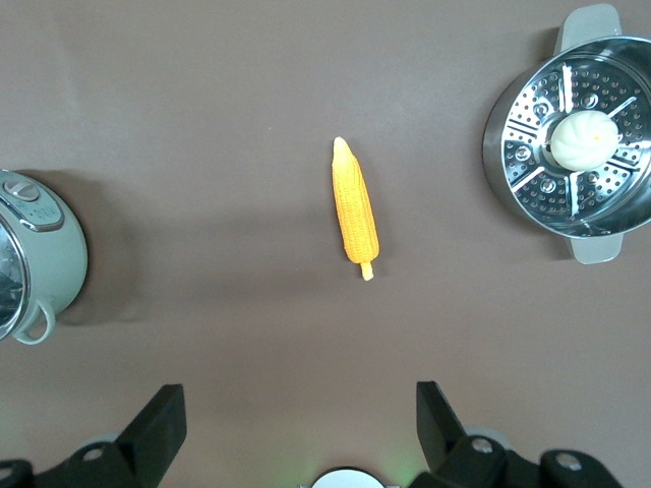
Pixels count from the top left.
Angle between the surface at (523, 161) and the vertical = 90 degrees
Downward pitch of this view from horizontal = 76 degrees
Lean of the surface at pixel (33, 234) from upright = 6 degrees
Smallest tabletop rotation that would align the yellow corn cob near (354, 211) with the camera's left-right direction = 76 degrees
